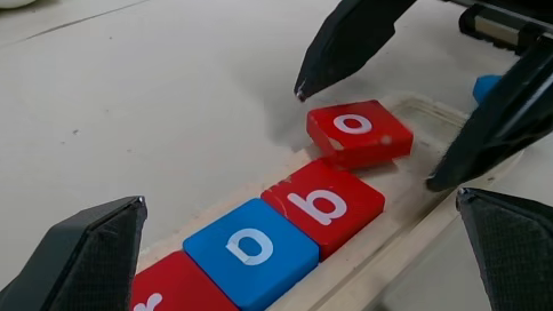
Side to side, the width of the red tile seen at (357,134) is about 3.5 centimeters.
The red tile seen at (357,134) lies at roughly 16.5 centimeters from the camera.
Measured from the camera, the red block seen at (326,200) is 15.1 centimeters away.
